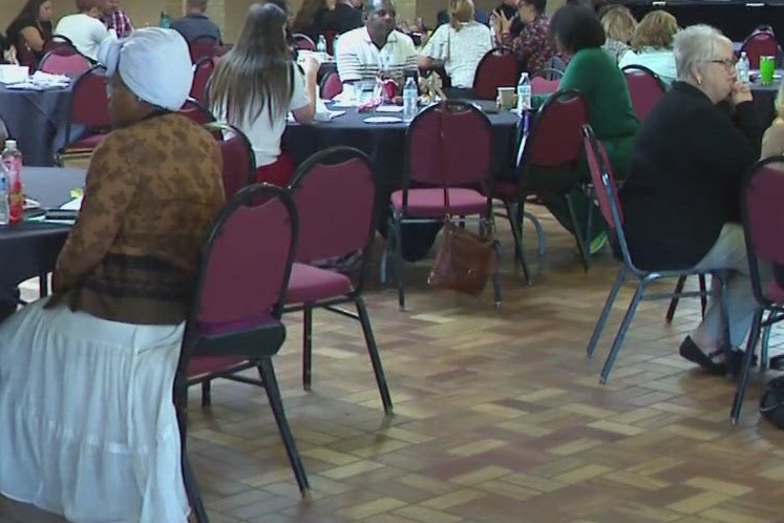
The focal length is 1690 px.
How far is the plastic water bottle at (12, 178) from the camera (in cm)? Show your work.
Endpoints: (9, 141), (17, 224)
True span: about 25.0 cm
Span in pixels = sqrt((17 - 9)^2 + (224 - 141)^2) = 83 px
Depth = focal length * true span / span in pixels = 1690 * 25.0 / 83 = 509.0 cm
